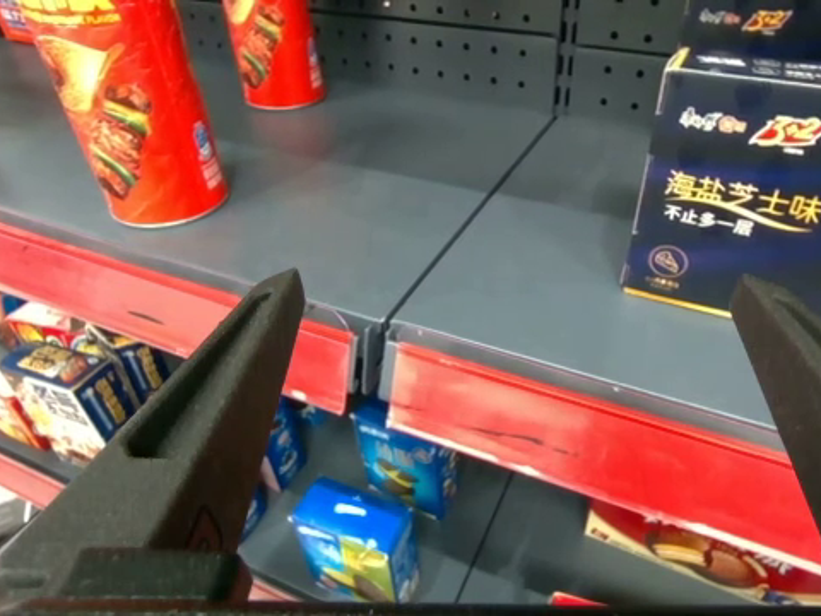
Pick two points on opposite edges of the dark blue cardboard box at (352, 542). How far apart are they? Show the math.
True size ~ 13.3 cm
Edge pixels: (292, 522), (419, 566)
Apparent size = sqrt((419 - 292)**2 + (566 - 522)**2) = 134 px
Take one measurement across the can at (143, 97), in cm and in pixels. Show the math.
True size ~ 6.7 cm
Edge pixels: (70, 122), (193, 81)
Apparent size = sqrt((193 - 70)**2 + (122 - 81)**2) = 130 px
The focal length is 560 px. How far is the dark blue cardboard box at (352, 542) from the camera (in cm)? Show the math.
Depth = focal length * true size / apparent size = 560 * 13.3 / 134 = 55.6 cm
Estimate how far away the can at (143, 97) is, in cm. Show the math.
Depth = focal length * true size / apparent size = 560 * 6.7 / 130 = 28.9 cm
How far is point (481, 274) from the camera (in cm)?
28.9
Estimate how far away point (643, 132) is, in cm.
45.1
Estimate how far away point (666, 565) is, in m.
0.597
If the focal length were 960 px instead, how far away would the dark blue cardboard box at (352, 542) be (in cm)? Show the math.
Depth = focal length * true size / apparent size = 960 * 13.3 / 134 = 95.3 cm
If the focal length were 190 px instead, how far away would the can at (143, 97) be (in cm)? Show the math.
Depth = focal length * true size / apparent size = 190 * 6.7 / 130 = 9.8 cm
